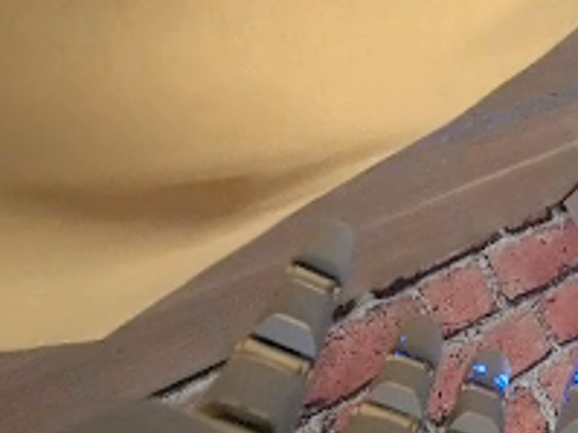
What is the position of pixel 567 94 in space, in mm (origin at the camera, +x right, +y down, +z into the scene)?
(201, -88, 462)

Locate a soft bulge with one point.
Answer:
[164,62]

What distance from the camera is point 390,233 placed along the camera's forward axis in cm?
53.1

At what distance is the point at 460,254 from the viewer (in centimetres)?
71.1

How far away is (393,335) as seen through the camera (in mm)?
648

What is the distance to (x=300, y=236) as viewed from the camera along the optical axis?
0.443m

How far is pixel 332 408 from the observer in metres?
0.602

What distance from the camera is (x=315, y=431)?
59.0cm

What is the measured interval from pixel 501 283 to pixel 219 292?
14.76 inches

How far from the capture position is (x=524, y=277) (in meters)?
0.721

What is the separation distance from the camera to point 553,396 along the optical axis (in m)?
0.664

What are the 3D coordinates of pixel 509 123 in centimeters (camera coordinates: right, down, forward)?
(15.4, -6.4, 45.5)
